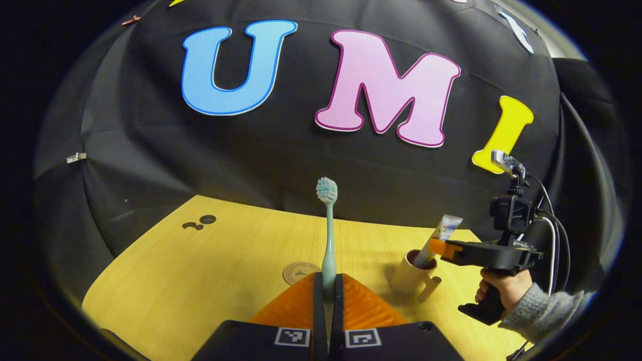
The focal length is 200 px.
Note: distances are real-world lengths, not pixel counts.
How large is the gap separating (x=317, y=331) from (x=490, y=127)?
2.369 feet

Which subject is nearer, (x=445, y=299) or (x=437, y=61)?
(x=445, y=299)

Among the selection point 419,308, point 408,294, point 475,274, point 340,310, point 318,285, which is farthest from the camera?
point 475,274

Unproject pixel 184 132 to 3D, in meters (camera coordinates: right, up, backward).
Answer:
(-0.413, 0.167, -0.491)

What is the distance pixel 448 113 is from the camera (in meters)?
0.452

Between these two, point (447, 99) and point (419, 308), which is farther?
point (447, 99)

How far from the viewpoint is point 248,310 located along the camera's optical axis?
28.2 cm

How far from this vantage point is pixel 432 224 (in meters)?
0.642

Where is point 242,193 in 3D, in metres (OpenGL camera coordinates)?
(-0.264, -0.048, -0.636)

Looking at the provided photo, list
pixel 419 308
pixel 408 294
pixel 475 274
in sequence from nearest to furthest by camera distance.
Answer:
pixel 419 308 → pixel 408 294 → pixel 475 274

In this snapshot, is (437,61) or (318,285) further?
(437,61)

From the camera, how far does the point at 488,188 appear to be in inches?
21.47

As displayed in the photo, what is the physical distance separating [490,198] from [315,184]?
0.667m

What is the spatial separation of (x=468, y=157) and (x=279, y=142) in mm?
574

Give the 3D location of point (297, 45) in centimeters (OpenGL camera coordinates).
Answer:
(-6.1, 37.3, -38.1)

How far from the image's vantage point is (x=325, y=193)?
0.161 metres

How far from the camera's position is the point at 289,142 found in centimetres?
51.8

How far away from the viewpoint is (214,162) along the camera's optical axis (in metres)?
0.563

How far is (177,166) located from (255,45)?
0.485 meters

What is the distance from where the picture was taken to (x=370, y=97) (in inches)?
17.48

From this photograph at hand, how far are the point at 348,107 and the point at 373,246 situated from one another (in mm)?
435

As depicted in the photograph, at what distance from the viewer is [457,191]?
1.854ft

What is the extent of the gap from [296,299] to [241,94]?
503mm
